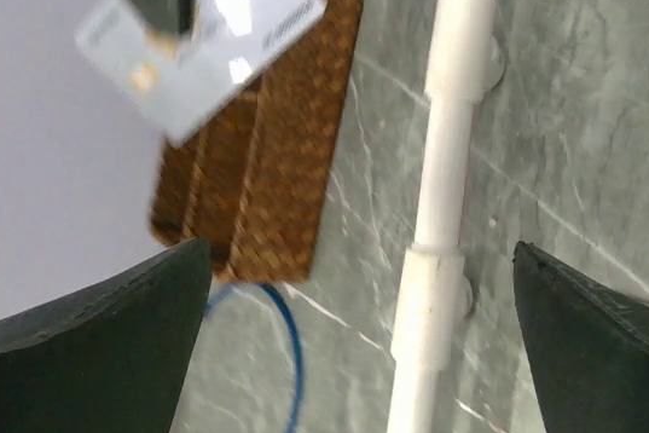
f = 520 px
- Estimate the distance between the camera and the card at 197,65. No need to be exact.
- 197 mm.
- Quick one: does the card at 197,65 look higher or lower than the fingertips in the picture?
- Higher.
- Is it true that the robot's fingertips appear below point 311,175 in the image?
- Yes.
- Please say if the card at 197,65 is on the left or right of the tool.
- Left.
